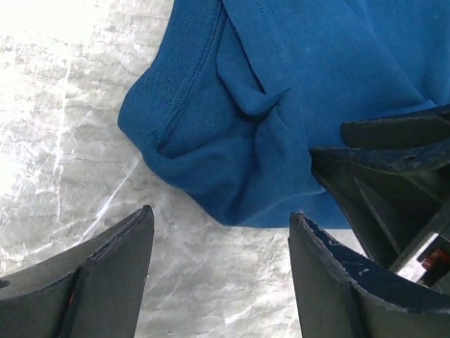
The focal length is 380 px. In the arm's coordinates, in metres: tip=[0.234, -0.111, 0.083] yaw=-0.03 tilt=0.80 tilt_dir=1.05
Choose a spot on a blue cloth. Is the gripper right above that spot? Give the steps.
Blue cloth: pixel (295, 39)
Going straight down, the gripper lands at: (176, 187)
Error right in the image ≈ 0.072 m
Error up in the image ≈ 0.081 m
Image right, in the arm's axes = (cos(yaw), sin(yaw)) = (cos(-0.03), sin(-0.03)) = (1.000, -0.030)
Image up, in the arm's axes = (-sin(yaw), cos(yaw)) = (0.030, 1.000)
Move = error right · image right + error up · image up = 0.072 · (1.000, -0.030) + 0.081 · (0.030, 1.000) = (0.074, 0.079) m
Goal = tip + move = (0.234, -0.111) + (0.074, 0.079) = (0.308, -0.032) m
Distance to move = √(0.074² + 0.079²) = 0.108 m
Lined up (within 0.02 m)? 0.108 ≥ 0.02, so no
